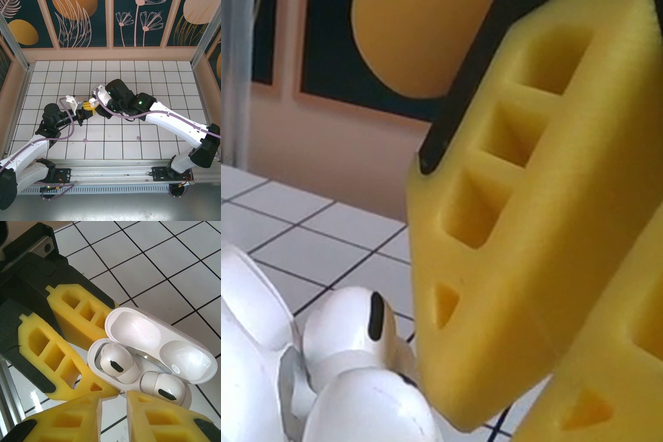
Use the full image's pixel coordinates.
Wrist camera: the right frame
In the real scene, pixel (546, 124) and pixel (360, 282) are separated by 55.9 centimeters, point to point.
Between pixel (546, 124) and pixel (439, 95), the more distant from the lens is pixel (439, 95).
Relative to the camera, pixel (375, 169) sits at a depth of 85.2 centimeters.
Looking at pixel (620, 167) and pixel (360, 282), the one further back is pixel (360, 282).
